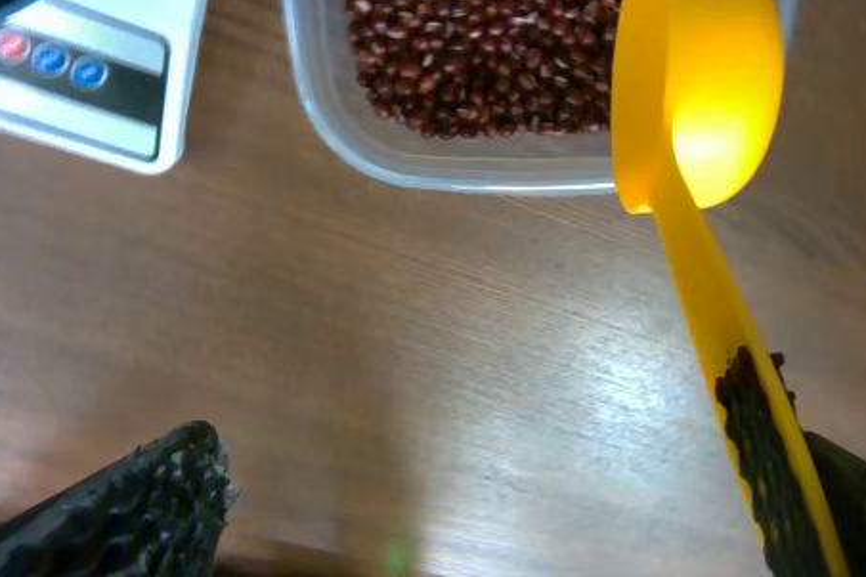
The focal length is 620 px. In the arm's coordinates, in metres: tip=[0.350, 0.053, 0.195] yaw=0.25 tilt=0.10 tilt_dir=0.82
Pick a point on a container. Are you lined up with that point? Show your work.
Container: at (522, 165)
Where the gripper would land: (476, 195)
Gap right in the image ≈ 0.017 m
Gap up in the image ≈ 0.010 m
Image right, in the arm's axes = (cos(yaw), sin(yaw)) = (cos(0.25), sin(0.25)) = (0.969, 0.247)
Image up, in the arm's axes = (-sin(yaw), cos(yaw)) = (-0.247, 0.969)
Move = gap right × image right + gap up × image up = 0.017 × (0.969, 0.247) + 0.010 × (-0.247, 0.969) = (0.014, 0.014) m
Target = tip + move = (0.350, 0.053) + (0.014, 0.014) = (0.364, 0.067) m
Length of the move = √(0.014² + 0.014²) = 0.01980 m
Lined up (within 0.02 m)? 0.01980 < 0.02, so yes
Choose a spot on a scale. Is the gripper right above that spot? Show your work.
Scale: at (67, 77)
Where the gripper would land: (476, 195)
Gap right in the image ≈ -0.159 m
Gap up in the image ≈ 0.035 m
Image right, in the arm's axes = (cos(yaw), sin(yaw)) = (cos(0.25), sin(0.25)) = (0.969, 0.247)
Image up, in the arm's axes = (-sin(yaw), cos(yaw)) = (-0.247, 0.969)
Move = gap right × image right + gap up × image up = -0.159 × (0.969, 0.247) + 0.035 × (-0.247, 0.969) = (-0.163, -0.005) m
Target = tip + move = (0.350, 0.053) + (-0.163, -0.005) = (0.187, 0.048) m
Length of the move = √((-0.163)² + (-0.005)²) = 0.163 m
Lined up (within 0.02 m)? 0.163 ≥ 0.02, so no
